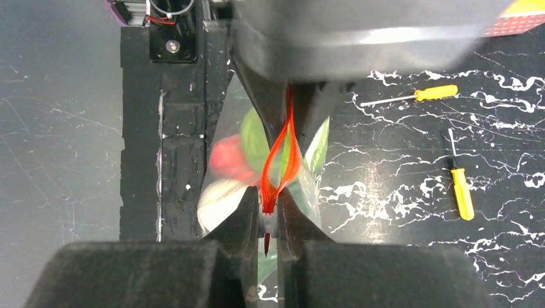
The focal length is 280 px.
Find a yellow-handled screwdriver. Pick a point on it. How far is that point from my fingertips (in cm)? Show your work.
Where the fingertips would meet: at (269, 192), depth: about 14.9 cm
Yellow-handled screwdriver: at (464, 202), depth: about 43.7 cm
Ahead = object depth - fingertip depth = 43.7 - 14.9 = 28.8 cm
Right of the fingertips: about 30.5 cm
Down from the fingertips: about 5.3 cm
Straight-line distance = sqrt(ahead^2 + right^2 + down^2) = sqrt(28.8^2 + 30.5^2 + 5.3^2) = 42.3 cm
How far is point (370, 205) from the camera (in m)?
0.435
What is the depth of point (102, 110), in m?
0.404
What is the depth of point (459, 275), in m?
0.032
